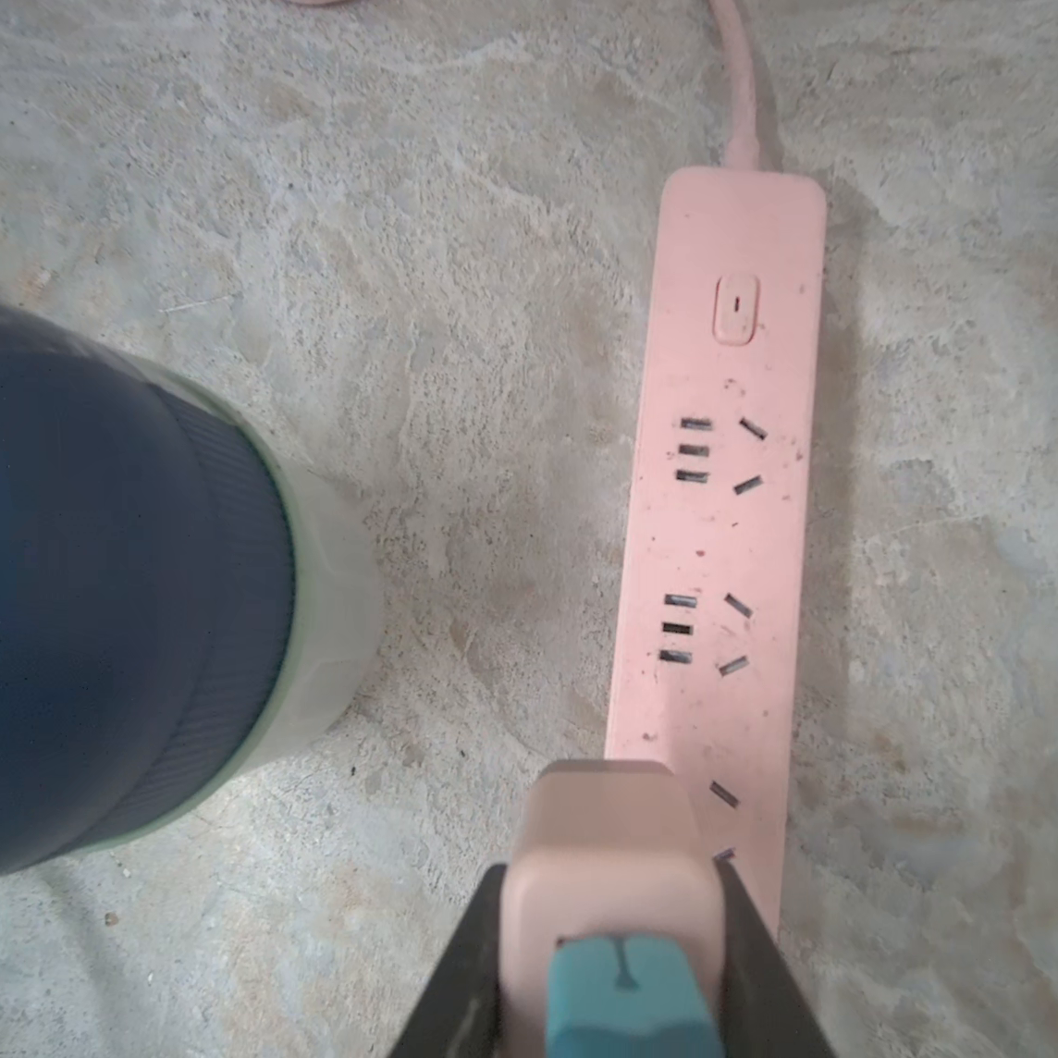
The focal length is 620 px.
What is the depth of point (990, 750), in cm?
17.9
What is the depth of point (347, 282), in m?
0.203
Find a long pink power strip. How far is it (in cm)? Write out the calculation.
Location: (719, 466)
Endpoints: (626, 541), (803, 553)
Size in the image = √((803 - 626)² + (553 - 541)²) = 177 px
Actual size ≈ 4.8 cm
Distance from the camera = focal length × actual size / size in the image = 620 × 4.8 / 177 = 16.8 cm
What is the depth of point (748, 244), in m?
0.180
